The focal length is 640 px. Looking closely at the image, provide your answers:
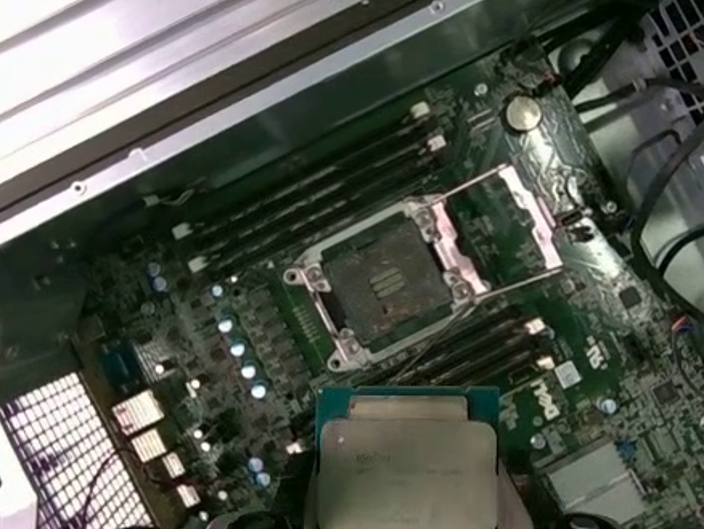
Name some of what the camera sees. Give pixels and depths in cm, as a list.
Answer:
- open metal-framed motherboard socket [383, 282]: 36.4 cm

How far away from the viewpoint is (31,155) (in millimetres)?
387

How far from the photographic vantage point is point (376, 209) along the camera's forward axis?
1.193 ft

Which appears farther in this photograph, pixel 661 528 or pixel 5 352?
pixel 661 528

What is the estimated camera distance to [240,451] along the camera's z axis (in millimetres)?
370

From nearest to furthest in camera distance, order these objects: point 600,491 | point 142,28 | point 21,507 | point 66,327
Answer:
1. point 21,507
2. point 66,327
3. point 600,491
4. point 142,28

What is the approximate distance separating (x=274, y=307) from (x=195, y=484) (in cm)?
10.6

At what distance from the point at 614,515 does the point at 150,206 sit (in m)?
0.31

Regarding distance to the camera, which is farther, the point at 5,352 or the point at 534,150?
the point at 534,150

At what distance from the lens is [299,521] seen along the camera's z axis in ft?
0.41

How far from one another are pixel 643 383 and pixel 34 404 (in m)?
0.32

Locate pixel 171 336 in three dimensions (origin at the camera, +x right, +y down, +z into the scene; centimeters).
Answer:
(-10.3, 4.1, 36.9)

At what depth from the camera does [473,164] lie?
0.36 m

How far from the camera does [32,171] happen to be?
8.50 inches

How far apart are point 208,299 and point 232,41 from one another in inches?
6.25

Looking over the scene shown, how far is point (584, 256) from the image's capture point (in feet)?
1.19

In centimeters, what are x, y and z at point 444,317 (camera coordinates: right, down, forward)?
(5.3, 3.0, 36.3)

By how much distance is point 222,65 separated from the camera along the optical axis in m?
0.39
